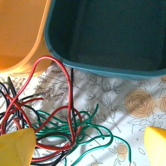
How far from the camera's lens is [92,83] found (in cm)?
20.2

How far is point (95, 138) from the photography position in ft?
0.564

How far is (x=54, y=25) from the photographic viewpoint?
16.8 cm

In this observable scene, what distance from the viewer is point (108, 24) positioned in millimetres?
214

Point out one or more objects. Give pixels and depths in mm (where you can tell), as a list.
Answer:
- teal bin (115,71): 131 mm
- red strand (55,59)

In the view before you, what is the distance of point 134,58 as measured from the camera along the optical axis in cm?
19.3

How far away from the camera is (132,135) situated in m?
0.175

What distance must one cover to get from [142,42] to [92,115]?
0.425ft

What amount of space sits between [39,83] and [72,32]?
9.8cm

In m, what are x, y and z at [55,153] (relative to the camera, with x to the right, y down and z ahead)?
(-0.035, 0.090, 0.173)

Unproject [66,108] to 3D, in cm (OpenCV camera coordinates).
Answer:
(-2.4, 3.8, 20.1)

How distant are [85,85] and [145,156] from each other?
122mm

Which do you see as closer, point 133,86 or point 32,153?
point 32,153

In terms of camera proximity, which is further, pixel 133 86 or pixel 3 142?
pixel 133 86

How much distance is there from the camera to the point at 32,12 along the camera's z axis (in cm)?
25.3

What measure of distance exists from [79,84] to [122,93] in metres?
0.064

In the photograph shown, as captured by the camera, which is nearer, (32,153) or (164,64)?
(32,153)

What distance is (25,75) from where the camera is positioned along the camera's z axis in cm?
18.6
